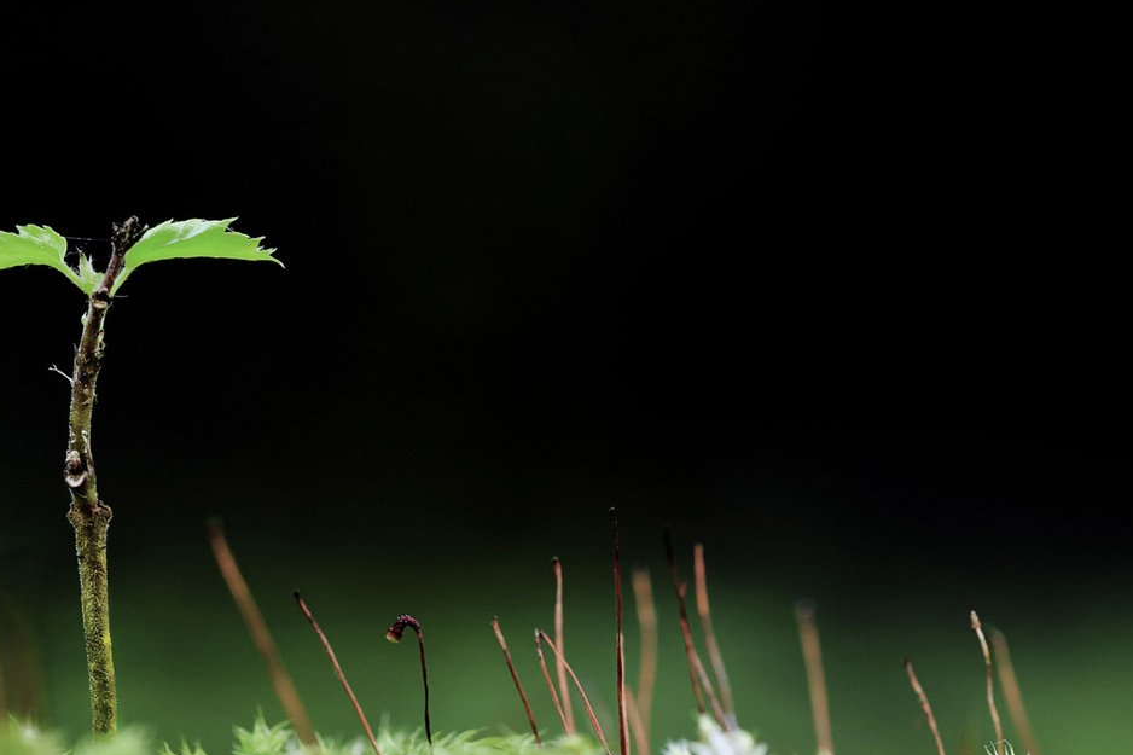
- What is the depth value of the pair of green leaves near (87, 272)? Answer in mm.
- 162 mm
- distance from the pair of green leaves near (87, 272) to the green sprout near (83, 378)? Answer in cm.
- 1.2 cm
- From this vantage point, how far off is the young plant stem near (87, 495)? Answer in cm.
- 15.8 cm
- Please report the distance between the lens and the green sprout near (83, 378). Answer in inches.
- 6.2 in
